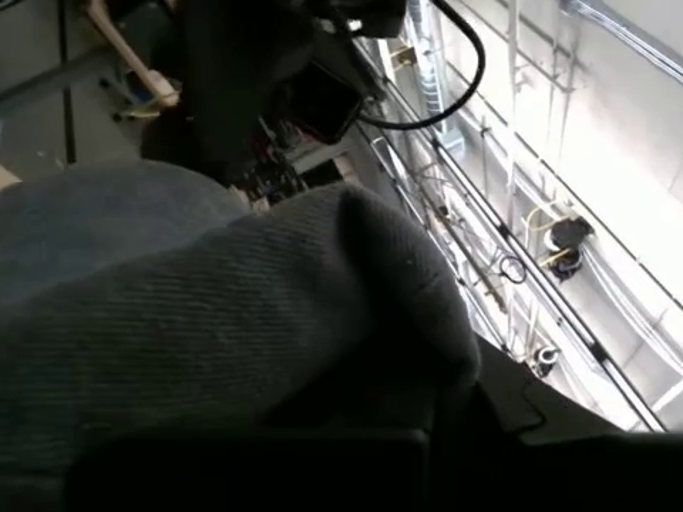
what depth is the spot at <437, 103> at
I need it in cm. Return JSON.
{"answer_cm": 491.9}
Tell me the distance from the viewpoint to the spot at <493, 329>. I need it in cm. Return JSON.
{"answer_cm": 509.4}
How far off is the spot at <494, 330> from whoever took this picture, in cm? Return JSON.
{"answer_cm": 508.2}
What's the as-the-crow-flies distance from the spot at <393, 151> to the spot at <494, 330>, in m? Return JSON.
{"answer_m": 2.428}
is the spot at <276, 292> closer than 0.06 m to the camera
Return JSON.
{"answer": false}
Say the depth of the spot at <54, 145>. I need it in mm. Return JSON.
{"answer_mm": 2649}
